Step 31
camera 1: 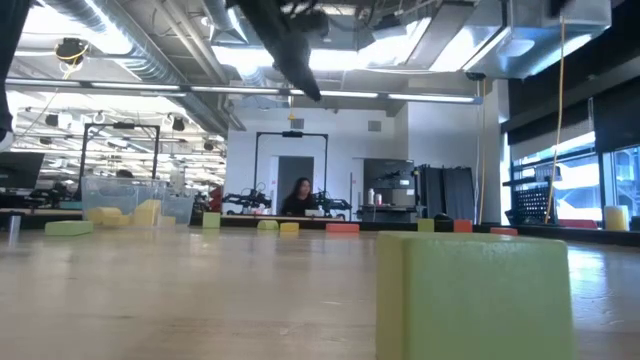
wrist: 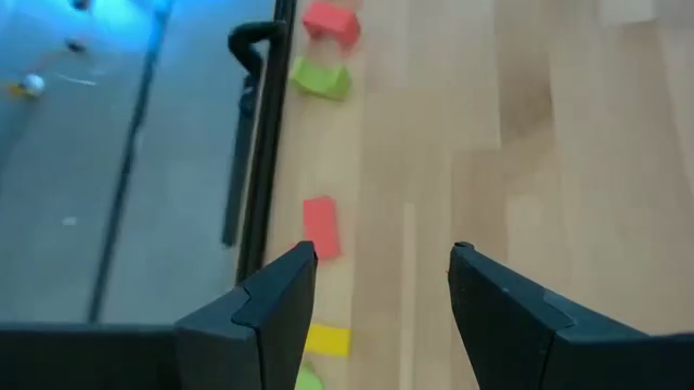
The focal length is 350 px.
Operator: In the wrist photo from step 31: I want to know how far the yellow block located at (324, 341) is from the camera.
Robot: Measured from the camera, the yellow block located at (324, 341) is 32.6 centimeters away.
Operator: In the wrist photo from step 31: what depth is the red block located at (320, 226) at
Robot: The red block located at (320, 226) has a depth from the camera of 36.0 centimeters.
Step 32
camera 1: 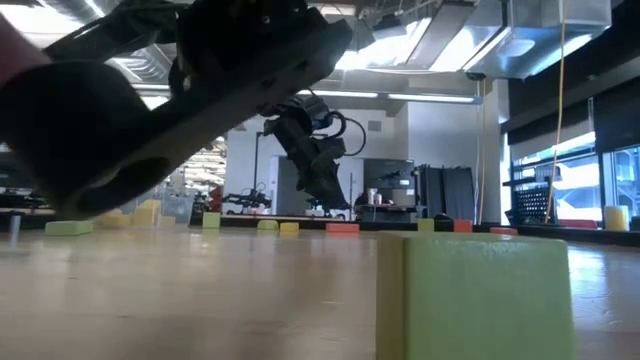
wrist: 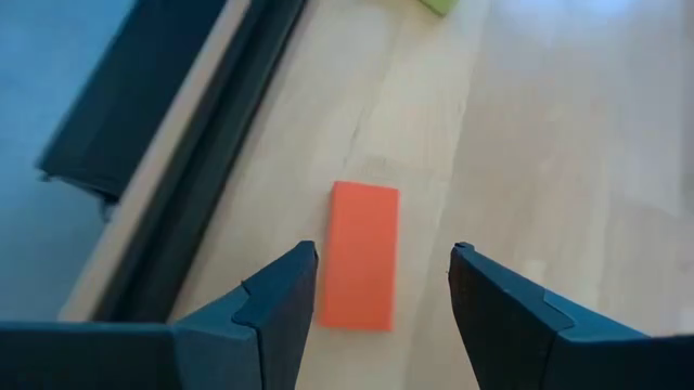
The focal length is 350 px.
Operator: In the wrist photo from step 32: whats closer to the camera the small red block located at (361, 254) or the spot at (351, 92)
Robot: Between the small red block located at (361, 254) and the spot at (351, 92), the one that comes first in depth is the small red block located at (361, 254).
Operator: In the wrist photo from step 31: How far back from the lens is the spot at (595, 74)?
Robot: In camera coordinates, the spot at (595, 74) has a depth of 33.3 centimeters.
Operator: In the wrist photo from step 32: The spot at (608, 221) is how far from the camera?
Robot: Seen from the camera, the spot at (608, 221) lies at a depth of 19.5 centimeters.
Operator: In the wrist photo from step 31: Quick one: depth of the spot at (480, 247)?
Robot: Relative to the camera, the spot at (480, 247) sits at a depth of 31.9 centimeters.
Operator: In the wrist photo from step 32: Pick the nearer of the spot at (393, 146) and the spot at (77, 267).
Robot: For the spot at (393, 146) versus the spot at (77, 267), closer to the camera is the spot at (393, 146).
